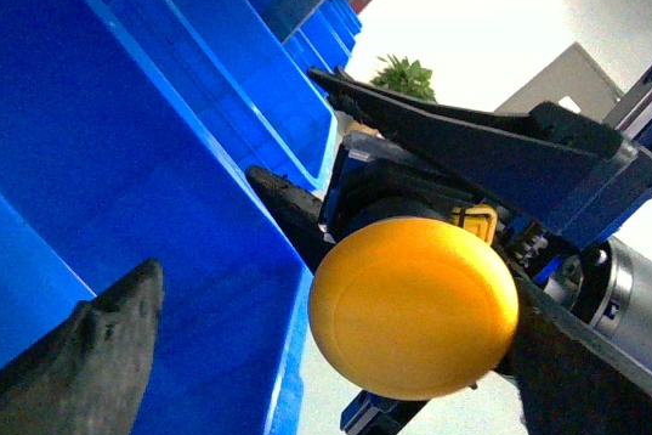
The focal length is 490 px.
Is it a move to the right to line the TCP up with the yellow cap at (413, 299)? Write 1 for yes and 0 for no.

1

